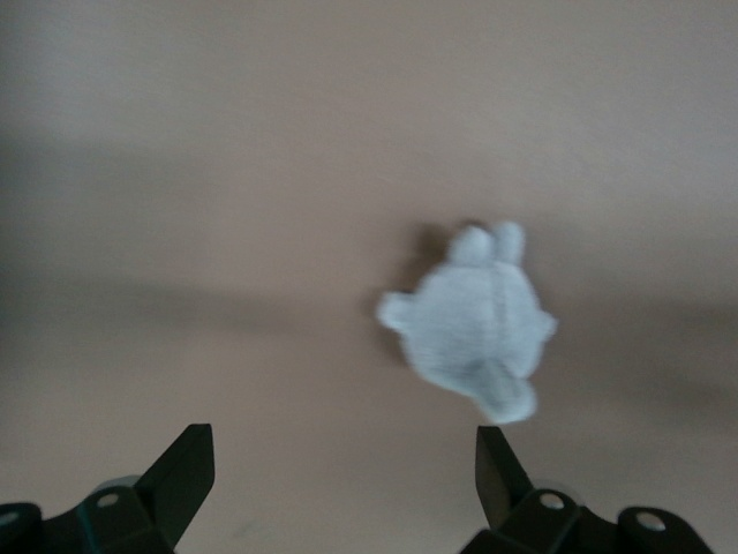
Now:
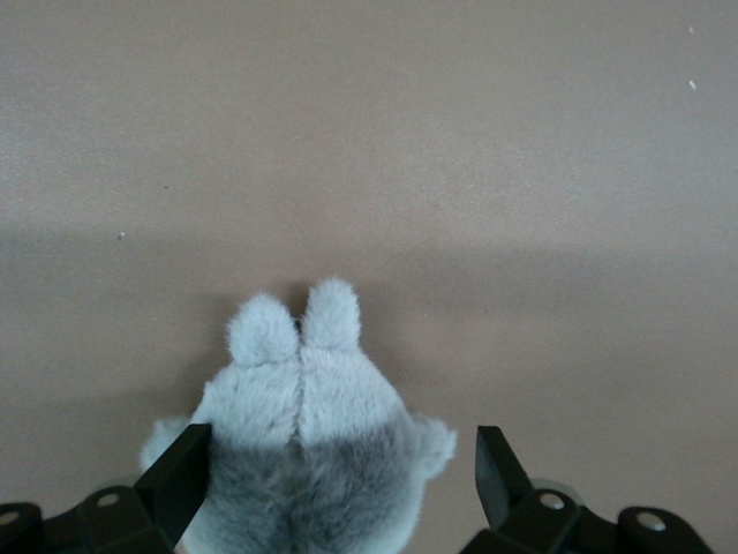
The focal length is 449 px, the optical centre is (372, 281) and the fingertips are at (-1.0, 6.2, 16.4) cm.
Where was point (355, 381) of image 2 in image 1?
[521, 282]
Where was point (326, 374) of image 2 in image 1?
[509, 276]
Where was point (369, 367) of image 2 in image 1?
[525, 276]
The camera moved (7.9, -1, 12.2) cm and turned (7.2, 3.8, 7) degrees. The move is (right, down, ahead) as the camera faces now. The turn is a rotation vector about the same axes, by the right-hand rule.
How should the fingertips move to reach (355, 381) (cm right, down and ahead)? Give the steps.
In image 1: (521, 282)
Lens distortion: small
Without the rotation = (521, 282) rotated by (-7.2, -3.8, -7) degrees = (492, 322)
Disparity in x = 492 - 355 = 137 px
Pixels from centre = 492 - 372 = 120 px
Depth = (focal length * move right - pixels from centre * move ahead) / disparity = (449 * 7.9 - 120 * 12.2) / 137 = (3547.1 - 1464) / 137 = 2083.1 / 137 = 15.2 cm
Right of the camera = (x - centre x) * depth / focal length = (355 - 372) * 15.2 / 449 = -0.6 cm
Down from the camera = (y - centre y) * depth / focal length = (381 - 281) * 15.2 / 449 = 3.4 cm
Offset = (right, down, depth) - fingertips = (-0.6, 3.4, 15.2) - (-1.0, 6.2, 16.4) = (0.4, -2.8, -1.2) cm
Is that point where the fingertips would close? no
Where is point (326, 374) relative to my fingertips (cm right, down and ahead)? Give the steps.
In image 1: (509, 276)
Lens distortion: small
Without the rotation = (509, 276) rotated by (-7.2, -3.8, -7) degrees = (479, 317)
Disparity in x = 479 - 326 = 153 px
Pixels from centre = 479 - 372 = 107 px
Depth = (focal length * move right - pixels from centre * move ahead) / disparity = (449 * 7.9 - 107 * 12.2) / 153 = (3547.1 - 1305.4) / 153 = 2241.7 / 153 = 14.7 cm
Right of the camera = (x - centre x) * depth / focal length = (326 - 372) * 14.7 / 449 = -1.5 cm
Down from the camera = (y - centre y) * depth / focal length = (374 - 281) * 14.7 / 449 = 3.0 cm
Offset = (right, down, depth) - fingertips = (-1.5, 3.0, 14.7) - (-1.0, 6.2, 16.4) = (-0.5, -3.2, -1.7) cm
Is that point where the fingertips would close? no
